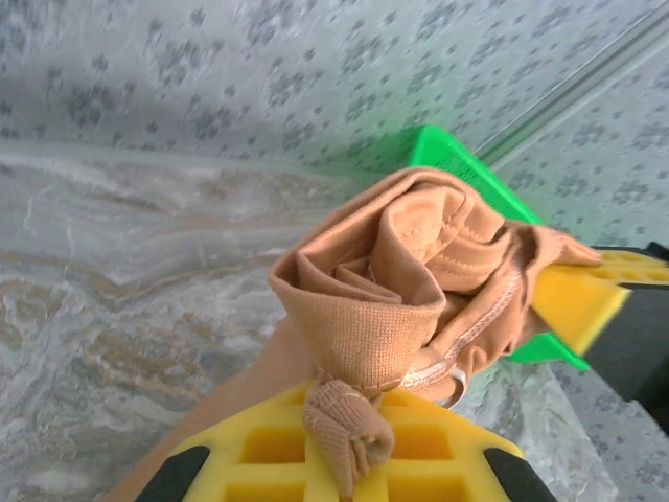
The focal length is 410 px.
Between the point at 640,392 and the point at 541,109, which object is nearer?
the point at 640,392

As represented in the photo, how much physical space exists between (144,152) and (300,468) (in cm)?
41.7

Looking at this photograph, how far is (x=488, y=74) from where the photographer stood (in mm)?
560

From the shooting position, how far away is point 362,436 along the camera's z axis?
0.203 ft

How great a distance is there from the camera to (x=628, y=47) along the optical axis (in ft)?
2.000

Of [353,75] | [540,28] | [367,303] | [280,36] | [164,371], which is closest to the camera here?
[367,303]

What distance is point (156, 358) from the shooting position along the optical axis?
31.9cm

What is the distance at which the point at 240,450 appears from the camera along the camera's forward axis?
64mm

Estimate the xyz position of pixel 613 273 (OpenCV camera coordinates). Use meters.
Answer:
(0.119, 0.009, 0.176)

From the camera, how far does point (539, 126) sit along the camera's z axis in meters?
0.717

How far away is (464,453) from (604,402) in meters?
0.789

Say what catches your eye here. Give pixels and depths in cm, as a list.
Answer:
- bunched cloth (386, 292): 7.8 cm

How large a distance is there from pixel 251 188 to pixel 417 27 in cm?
24.9

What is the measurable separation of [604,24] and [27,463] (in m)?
0.777

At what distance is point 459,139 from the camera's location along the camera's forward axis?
70.8 centimetres

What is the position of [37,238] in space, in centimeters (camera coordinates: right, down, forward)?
(-23.1, -1.0, 31.0)

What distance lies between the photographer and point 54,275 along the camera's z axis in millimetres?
305

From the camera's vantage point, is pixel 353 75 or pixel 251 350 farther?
pixel 353 75
